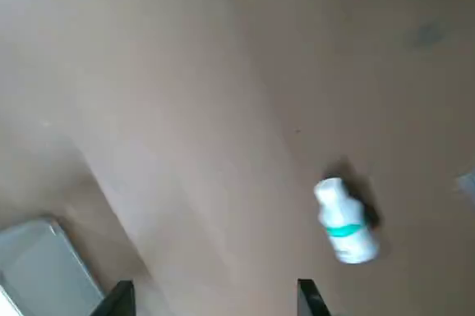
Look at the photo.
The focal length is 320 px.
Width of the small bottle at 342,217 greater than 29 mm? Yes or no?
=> Yes.
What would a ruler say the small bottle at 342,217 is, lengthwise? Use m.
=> 0.105 m.
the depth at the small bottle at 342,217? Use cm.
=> 35.6 cm.
